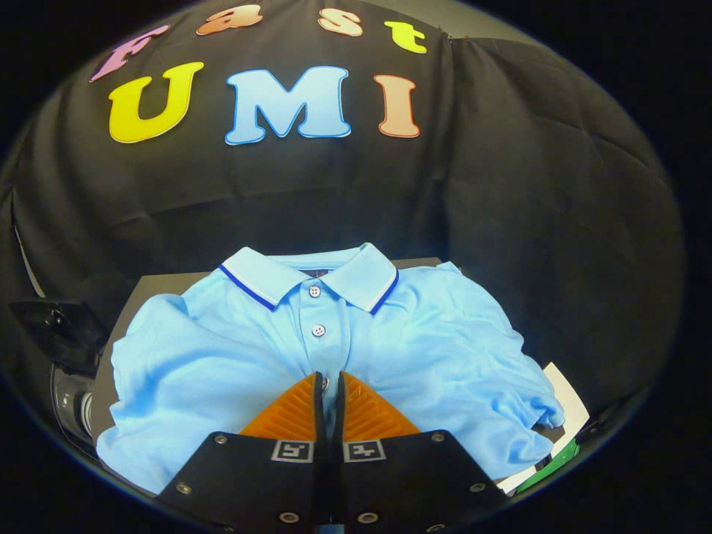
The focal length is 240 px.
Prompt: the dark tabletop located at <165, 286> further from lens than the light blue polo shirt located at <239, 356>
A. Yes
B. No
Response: A

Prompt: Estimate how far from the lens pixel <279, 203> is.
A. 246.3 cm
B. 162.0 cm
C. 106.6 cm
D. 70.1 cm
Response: D

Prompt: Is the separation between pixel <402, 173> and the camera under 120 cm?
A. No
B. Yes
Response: B

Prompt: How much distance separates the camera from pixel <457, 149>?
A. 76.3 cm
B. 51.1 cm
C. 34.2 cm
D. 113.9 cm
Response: A

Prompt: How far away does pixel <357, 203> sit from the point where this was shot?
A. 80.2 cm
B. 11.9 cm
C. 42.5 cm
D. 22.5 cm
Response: A

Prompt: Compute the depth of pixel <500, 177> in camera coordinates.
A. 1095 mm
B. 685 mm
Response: B

